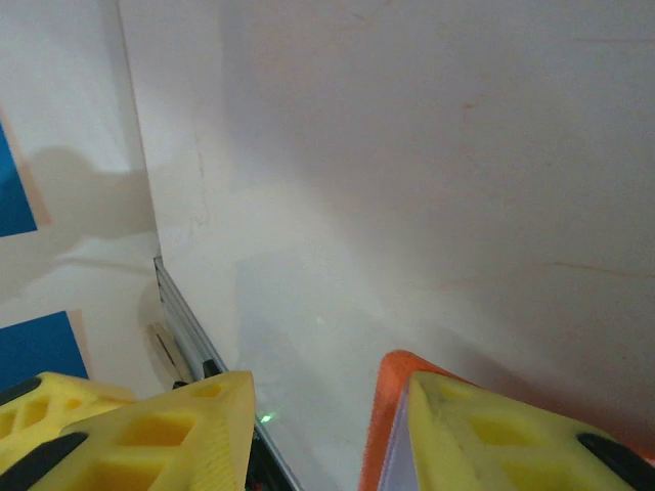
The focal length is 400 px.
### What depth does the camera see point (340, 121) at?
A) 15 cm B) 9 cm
A

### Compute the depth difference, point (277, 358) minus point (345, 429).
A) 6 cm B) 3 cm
A

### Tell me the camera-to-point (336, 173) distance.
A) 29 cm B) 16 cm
B

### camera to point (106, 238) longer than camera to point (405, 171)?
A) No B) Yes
B

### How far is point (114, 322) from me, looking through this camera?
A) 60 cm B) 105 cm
A

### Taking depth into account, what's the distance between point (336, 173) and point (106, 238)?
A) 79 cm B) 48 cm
B

